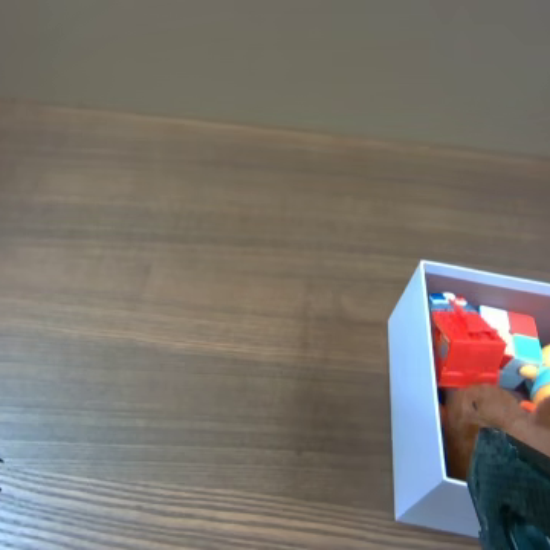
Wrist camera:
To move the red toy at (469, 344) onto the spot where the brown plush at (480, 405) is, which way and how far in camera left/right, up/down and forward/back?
0.3 centimeters right, 4.4 centimeters down, 1.0 centimeters back.
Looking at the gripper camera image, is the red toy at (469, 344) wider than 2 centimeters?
Yes.
